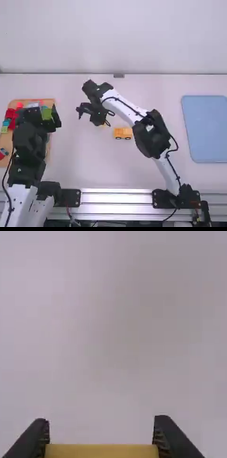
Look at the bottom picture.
Query: distance camera pixel (67, 393)
[mm] Leave out the unit.
Result: 187
Query: What is the distance between the camera and pixel (149, 266)? [mm] Leave out the unit.
Result: 163
Query: At what distance from the camera does pixel (63, 334) appear? [mm] Leave out the unit.
Result: 176
Query: Checking: how far is pixel (94, 363) from my camera right now? [mm] Leave out the unit.
Result: 181
Query: Determine whether pixel (142, 429) is located at a distance greater than 400 millimetres from the camera.
Result: no
Query: i need the depth for pixel (82, 440)
[mm] Leave out the unit.
Result: 197
Query: distance from camera to pixel (101, 409)? [mm] Leave out the unit.
Result: 189
